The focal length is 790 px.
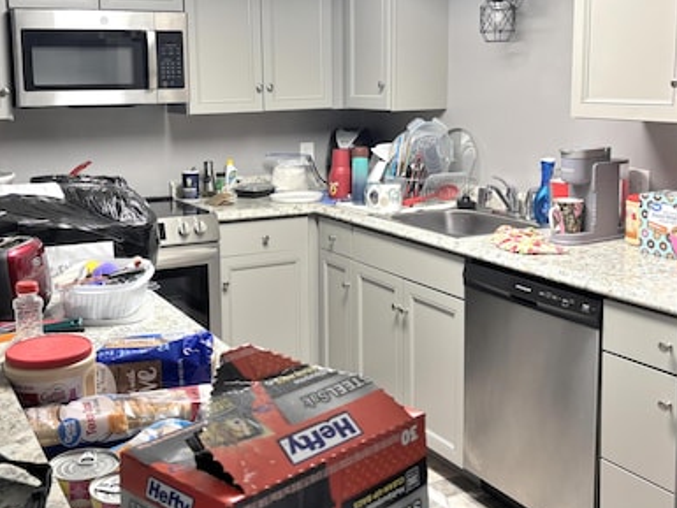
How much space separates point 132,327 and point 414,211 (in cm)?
192

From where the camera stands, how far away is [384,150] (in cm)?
371

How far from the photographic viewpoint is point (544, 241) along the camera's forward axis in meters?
2.74

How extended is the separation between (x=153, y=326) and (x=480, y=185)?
226 centimetres

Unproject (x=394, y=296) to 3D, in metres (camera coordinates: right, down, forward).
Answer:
(0.22, 0.16, 3.19)

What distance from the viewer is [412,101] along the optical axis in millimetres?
3722

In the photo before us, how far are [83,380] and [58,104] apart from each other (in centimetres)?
223

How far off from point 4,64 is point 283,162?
1.41 m

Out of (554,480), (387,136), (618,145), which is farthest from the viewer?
(387,136)

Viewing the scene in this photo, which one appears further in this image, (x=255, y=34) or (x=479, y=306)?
(x=255, y=34)

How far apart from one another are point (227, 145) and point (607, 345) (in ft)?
7.59

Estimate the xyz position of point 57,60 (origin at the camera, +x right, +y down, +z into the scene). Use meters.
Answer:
(-1.20, -0.82, 3.24)

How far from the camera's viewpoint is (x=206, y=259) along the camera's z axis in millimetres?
3402

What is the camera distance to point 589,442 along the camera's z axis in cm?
240

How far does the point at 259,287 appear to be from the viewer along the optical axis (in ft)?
11.7

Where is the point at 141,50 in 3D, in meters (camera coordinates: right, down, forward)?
(-0.87, -0.90, 3.39)

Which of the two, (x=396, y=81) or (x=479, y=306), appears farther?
(x=396, y=81)

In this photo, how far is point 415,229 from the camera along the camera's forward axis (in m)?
3.05

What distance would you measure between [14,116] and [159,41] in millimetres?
756

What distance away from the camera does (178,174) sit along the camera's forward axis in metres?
3.92

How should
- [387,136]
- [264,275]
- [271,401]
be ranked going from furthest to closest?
[387,136] > [264,275] > [271,401]

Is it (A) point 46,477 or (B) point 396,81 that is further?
(B) point 396,81

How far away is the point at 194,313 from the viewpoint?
3.43 m
